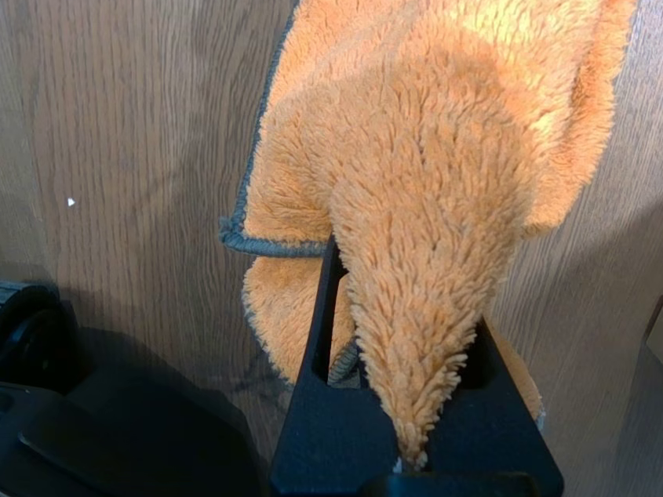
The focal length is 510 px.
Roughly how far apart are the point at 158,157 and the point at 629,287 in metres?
0.456

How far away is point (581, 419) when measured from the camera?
53.5cm

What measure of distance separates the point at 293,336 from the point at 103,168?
15.75 inches

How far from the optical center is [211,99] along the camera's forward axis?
1.382ft

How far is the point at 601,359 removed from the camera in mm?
501

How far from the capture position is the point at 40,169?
470mm

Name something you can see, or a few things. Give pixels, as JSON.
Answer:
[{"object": "fluffy orange cloth", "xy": [438, 122]}]

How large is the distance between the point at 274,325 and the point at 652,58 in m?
0.405

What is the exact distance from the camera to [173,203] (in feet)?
1.545

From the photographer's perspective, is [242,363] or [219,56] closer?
[219,56]

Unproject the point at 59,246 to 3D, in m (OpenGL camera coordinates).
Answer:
(-0.273, 0.002, -0.504)

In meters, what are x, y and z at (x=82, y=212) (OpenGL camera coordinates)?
(-0.240, 0.035, -0.485)

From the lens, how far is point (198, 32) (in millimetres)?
399

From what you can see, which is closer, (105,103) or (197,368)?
(105,103)

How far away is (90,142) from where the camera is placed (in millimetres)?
453

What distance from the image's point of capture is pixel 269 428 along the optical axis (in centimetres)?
58.2

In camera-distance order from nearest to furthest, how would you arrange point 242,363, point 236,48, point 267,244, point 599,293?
point 267,244, point 236,48, point 599,293, point 242,363

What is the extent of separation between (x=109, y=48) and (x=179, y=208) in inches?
5.77
